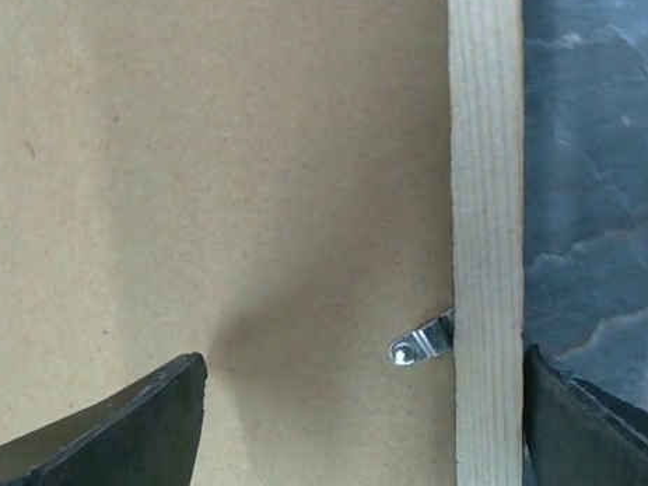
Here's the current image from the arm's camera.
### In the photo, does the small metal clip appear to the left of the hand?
no

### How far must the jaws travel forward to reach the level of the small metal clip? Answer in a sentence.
It's 0.3 inches.

